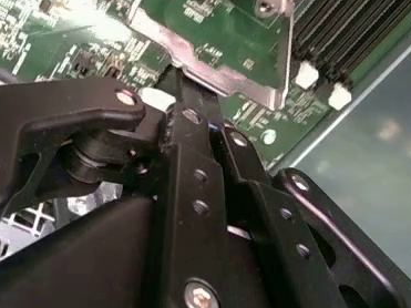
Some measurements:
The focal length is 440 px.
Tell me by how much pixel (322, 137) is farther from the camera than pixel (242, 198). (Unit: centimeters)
12.3 cm
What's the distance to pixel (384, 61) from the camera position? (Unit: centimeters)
21.1 cm
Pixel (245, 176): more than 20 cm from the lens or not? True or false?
false
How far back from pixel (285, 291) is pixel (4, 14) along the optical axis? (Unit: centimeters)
9.7 cm
